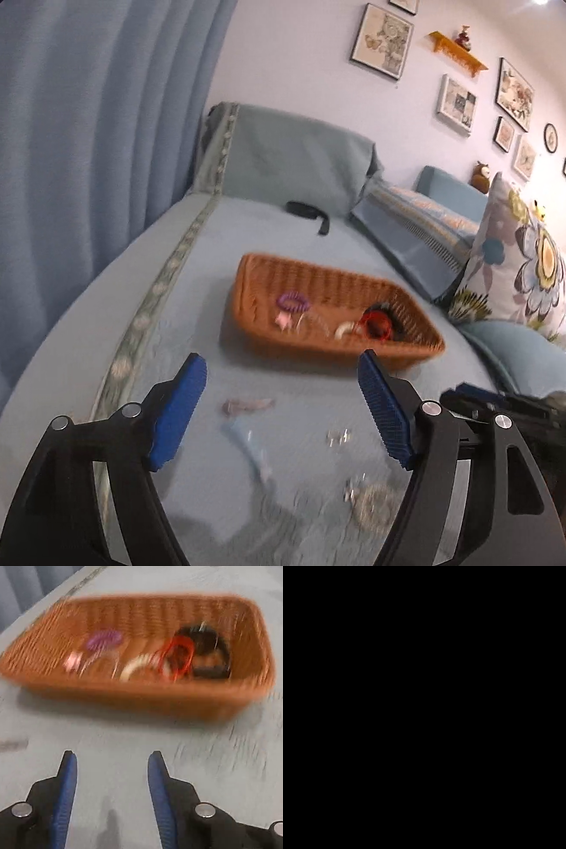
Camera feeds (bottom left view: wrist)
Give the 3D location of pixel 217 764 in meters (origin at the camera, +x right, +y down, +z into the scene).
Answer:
(0.066, 0.050, 0.221)

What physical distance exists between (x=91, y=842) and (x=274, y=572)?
0.743 meters

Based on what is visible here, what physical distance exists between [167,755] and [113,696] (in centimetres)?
7.3

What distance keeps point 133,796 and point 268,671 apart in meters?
0.152

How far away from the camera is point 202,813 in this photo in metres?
0.083

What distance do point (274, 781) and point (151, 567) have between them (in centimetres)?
68.8

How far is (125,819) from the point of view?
19.7 centimetres

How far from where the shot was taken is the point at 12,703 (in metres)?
0.322

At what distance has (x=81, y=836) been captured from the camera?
0.190 m

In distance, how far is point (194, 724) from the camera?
0.255 m

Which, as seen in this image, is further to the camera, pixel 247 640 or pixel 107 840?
pixel 247 640

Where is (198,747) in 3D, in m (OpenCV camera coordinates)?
(0.053, 0.036, 0.238)

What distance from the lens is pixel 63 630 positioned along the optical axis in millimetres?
371

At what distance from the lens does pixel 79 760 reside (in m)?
0.244

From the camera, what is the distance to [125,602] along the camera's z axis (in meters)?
0.354

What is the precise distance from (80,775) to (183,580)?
20.44 inches

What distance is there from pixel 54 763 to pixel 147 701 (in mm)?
108

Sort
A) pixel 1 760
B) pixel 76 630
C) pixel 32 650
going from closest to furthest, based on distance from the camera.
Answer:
1. pixel 1 760
2. pixel 32 650
3. pixel 76 630

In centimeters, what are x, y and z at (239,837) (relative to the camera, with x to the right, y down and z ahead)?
(3.1, 4.0, 7.1)

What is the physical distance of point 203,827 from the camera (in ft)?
0.253

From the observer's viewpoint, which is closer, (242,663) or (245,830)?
(245,830)

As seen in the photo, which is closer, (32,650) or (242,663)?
(242,663)

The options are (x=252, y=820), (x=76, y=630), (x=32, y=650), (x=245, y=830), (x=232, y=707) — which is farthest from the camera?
(x=76, y=630)
